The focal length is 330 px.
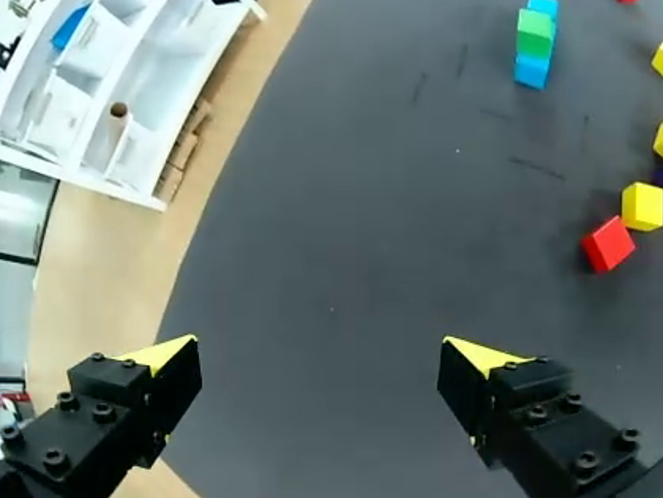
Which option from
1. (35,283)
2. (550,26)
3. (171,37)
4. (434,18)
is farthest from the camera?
(35,283)

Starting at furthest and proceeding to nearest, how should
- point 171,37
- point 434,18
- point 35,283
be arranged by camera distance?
1. point 35,283
2. point 171,37
3. point 434,18

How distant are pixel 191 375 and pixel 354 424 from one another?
0.682 ft

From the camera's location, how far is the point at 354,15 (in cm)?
32.5

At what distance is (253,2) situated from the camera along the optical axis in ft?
4.255

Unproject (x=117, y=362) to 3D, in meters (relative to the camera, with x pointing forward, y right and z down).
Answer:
(0.073, -0.057, 0.032)

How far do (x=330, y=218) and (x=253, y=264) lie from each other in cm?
9.2

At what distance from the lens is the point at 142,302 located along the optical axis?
1.434 metres

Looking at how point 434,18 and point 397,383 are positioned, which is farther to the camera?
point 434,18

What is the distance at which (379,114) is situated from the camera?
0.971 ft

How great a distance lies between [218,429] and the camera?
1.031 feet

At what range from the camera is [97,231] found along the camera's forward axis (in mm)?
1708

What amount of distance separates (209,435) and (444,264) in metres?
0.309

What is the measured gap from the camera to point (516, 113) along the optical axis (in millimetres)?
243

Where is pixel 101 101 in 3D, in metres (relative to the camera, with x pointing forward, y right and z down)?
(0.951, -0.874, -0.541)

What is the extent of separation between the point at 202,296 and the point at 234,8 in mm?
1589

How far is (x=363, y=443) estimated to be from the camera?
0.255 m

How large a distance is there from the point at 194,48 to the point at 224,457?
1.574 meters

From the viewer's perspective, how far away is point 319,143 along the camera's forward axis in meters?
0.318

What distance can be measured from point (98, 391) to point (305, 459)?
0.270 m

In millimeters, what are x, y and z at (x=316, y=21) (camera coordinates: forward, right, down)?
(345, -16, -283)

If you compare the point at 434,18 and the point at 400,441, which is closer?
the point at 400,441

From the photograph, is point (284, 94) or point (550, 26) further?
point (284, 94)
